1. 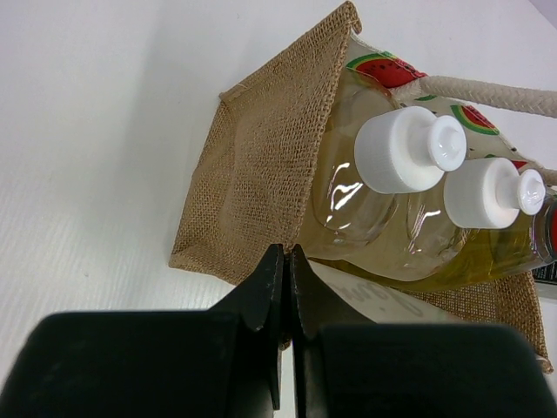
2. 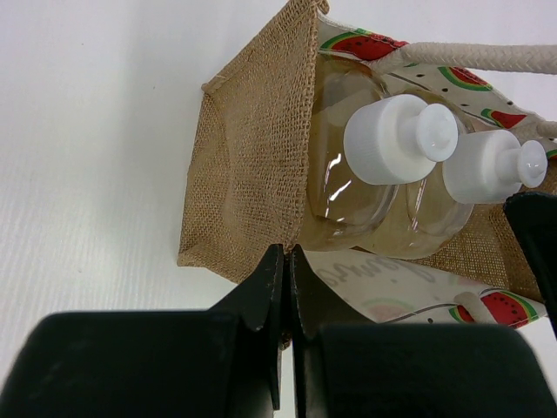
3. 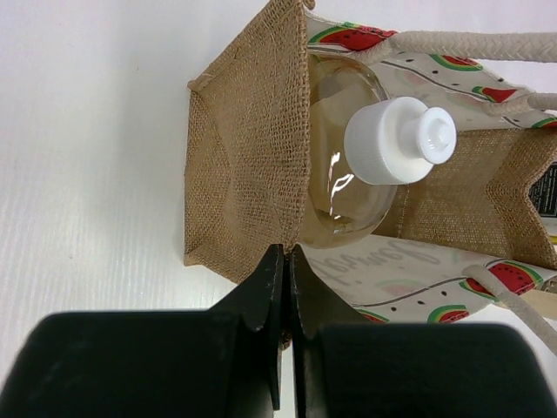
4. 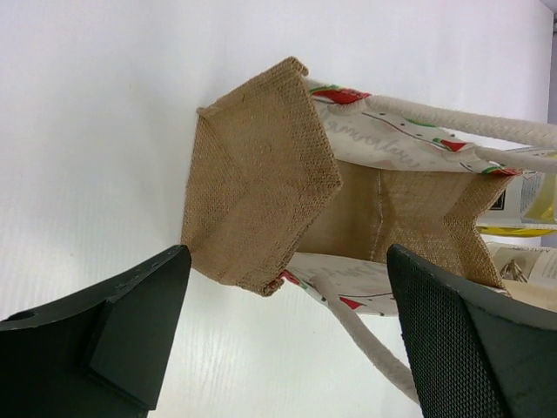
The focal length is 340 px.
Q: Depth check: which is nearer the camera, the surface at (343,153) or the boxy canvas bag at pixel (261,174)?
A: The boxy canvas bag at pixel (261,174)
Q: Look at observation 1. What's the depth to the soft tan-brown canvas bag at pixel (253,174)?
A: 7.0 in
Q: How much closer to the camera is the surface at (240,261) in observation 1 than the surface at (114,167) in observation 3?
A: 2.5 in
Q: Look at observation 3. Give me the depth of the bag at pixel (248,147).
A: 6.6 in
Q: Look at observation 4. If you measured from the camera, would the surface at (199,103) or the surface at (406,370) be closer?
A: The surface at (406,370)
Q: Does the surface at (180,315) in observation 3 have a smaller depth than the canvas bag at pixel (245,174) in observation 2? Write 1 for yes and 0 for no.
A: 1
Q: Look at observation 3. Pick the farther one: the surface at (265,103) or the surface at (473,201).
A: The surface at (473,201)
